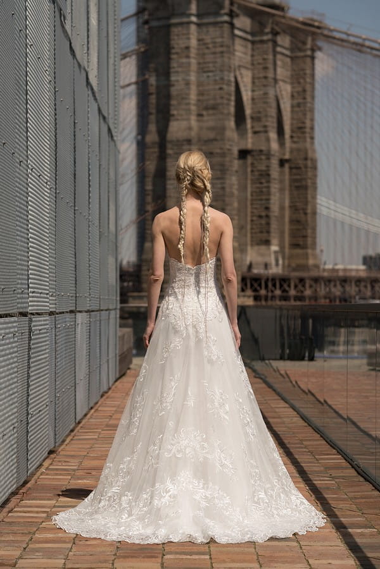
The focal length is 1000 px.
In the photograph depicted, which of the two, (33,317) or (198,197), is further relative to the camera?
(33,317)

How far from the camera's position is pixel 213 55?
47.5m

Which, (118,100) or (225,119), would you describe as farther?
(225,119)

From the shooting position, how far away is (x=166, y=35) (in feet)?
159

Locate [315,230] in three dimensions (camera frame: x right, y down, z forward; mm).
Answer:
(7295, -3142, 57750)

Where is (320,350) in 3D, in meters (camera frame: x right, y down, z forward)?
(1.14, 0.58, 8.69)

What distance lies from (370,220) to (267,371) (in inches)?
2315

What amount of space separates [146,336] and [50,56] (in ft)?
9.71

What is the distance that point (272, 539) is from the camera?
4.71m

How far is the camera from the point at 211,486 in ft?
15.8

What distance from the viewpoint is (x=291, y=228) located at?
5734 cm

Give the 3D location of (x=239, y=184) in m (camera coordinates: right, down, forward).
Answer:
(2.57, -5.23, 52.16)

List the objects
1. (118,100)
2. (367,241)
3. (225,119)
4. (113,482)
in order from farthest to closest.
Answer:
(367,241)
(225,119)
(118,100)
(113,482)

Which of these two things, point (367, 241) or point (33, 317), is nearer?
point (33, 317)

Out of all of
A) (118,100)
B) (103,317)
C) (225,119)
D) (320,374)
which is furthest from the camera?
(225,119)

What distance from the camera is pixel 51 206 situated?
7.38 meters

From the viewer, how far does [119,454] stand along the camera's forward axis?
5.13 metres

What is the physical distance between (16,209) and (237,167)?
43.8 meters

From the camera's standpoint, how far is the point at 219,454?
16.2ft

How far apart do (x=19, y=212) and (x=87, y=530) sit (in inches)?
80.5

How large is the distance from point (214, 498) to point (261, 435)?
23.9 inches

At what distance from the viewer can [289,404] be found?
10938mm

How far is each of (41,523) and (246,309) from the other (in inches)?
492
